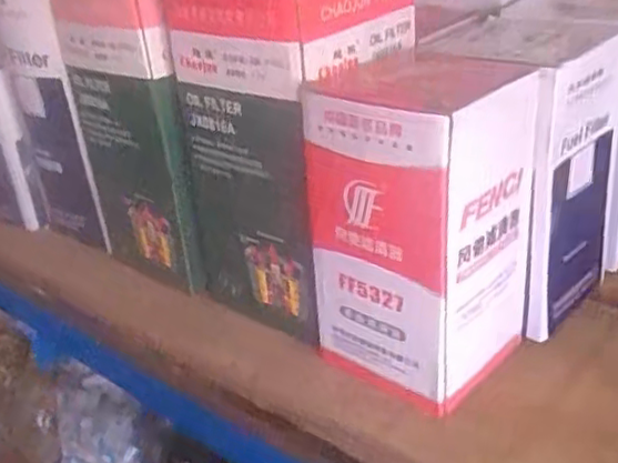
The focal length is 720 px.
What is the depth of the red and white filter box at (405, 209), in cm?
37.4
